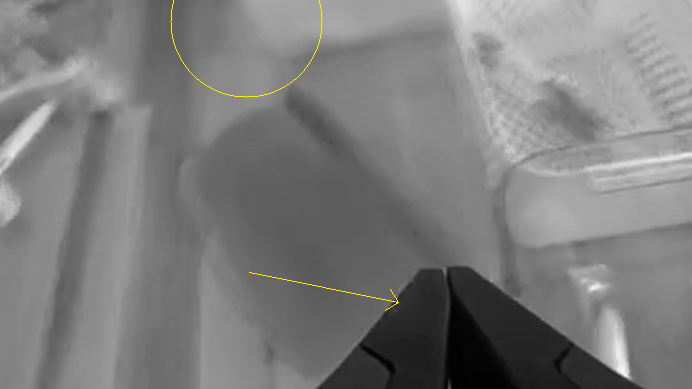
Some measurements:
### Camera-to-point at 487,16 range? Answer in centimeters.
43.1 cm

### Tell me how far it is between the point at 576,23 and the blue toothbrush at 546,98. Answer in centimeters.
8.6 cm

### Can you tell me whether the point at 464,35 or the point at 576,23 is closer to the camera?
the point at 464,35

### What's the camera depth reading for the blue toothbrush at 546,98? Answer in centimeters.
40.0 cm

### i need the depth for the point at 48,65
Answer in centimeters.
48.5 cm

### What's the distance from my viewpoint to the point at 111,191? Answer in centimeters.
42.0 cm

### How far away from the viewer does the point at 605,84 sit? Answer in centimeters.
42.6 cm

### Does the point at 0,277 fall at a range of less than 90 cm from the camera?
yes

